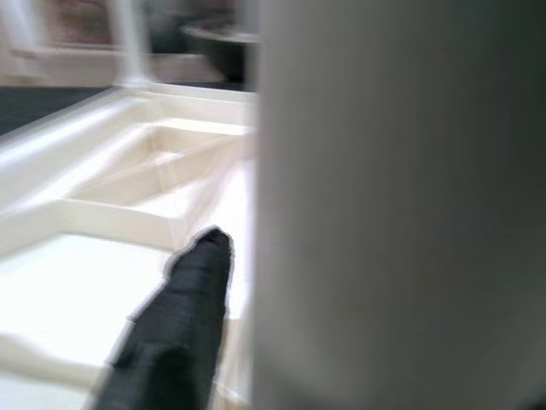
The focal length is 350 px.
<question>Depth estimate for point 330,174, please. Measure in inches.</question>
<answer>2.7 in</answer>
<question>Say the depth of point 441,28. Measure in inches.</question>
<answer>1.6 in</answer>
<question>I want to know how far point 531,180 is from the camera. Measure in inches.</question>
<answer>1.7 in</answer>
<question>Can you tell how far point 149,138 is from the camera, in inches?</question>
<answer>13.7 in</answer>
